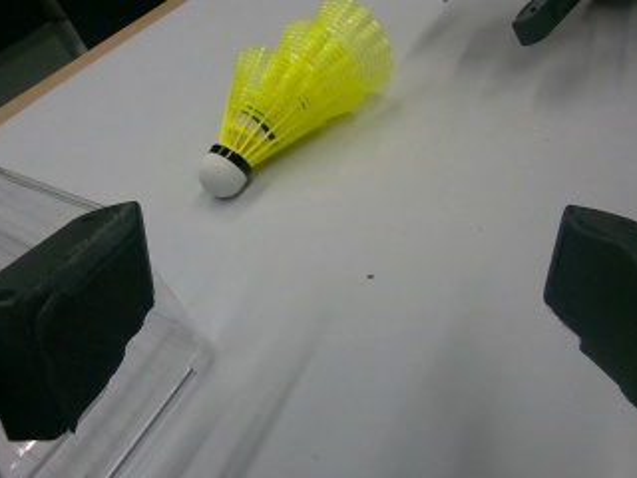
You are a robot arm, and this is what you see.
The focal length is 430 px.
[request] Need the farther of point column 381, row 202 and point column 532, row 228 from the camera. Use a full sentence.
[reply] Of point column 381, row 202 and point column 532, row 228, the more distant from the viewpoint is point column 381, row 202.
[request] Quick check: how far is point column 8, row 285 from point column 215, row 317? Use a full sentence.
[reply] Point column 8, row 285 and point column 215, row 317 are 0.134 metres apart.
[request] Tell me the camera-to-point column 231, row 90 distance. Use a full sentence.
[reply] Relative to the camera, point column 231, row 90 sits at a depth of 0.255 metres.
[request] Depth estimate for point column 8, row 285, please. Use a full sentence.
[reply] The range from the camera to point column 8, row 285 is 0.064 metres.
